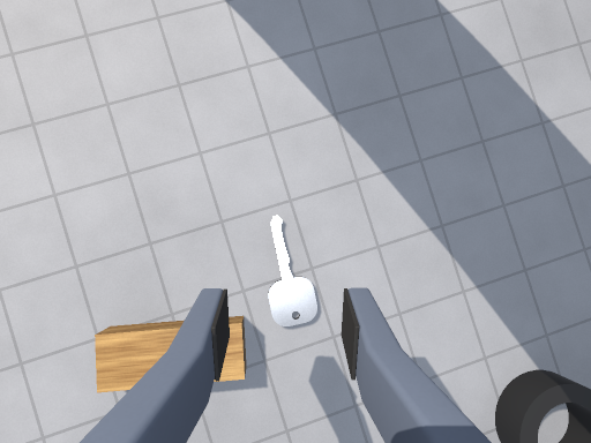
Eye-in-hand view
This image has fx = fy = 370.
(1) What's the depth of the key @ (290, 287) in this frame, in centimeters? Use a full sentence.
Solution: The key @ (290, 287) lies at roughly 18.2 centimeters from the camera.
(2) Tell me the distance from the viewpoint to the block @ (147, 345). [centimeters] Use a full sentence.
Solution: The distance between the lens and the block @ (147, 345) is 16.3 centimeters.
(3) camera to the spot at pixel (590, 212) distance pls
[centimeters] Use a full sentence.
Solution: The range from the camera to the spot at pixel (590, 212) is 20.1 centimeters.
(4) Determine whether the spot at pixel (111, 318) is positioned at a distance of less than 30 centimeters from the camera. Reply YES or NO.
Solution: YES.
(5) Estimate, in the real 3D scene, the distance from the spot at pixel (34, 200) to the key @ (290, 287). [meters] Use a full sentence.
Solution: Between the spot at pixel (34, 200) and the key @ (290, 287), the distance is 0.130 meters.
